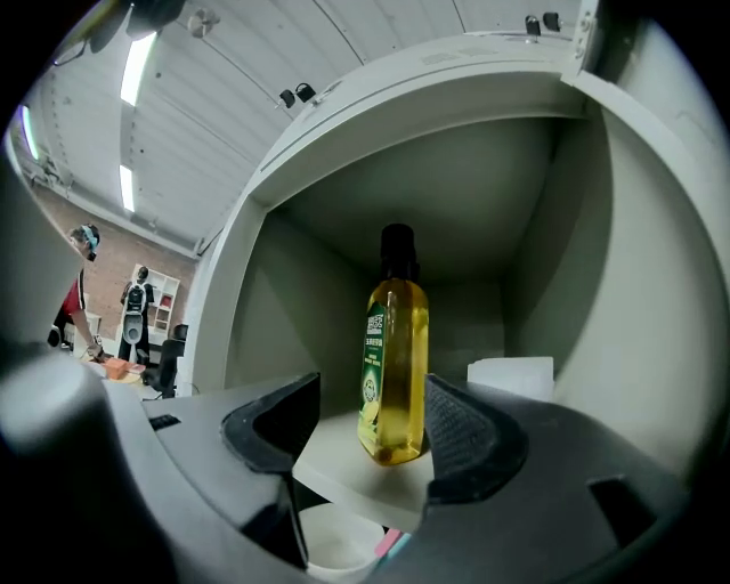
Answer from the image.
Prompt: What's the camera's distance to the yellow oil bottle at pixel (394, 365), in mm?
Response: Roughly 119 mm

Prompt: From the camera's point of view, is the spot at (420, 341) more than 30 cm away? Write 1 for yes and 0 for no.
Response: 0

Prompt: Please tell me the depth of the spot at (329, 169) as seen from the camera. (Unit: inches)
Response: Roughly 4.4 in

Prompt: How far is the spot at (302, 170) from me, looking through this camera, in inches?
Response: Roughly 4.5 in

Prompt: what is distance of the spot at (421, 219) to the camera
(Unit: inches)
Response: Roughly 7.2 in

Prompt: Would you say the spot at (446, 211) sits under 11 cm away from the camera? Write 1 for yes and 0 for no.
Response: 0

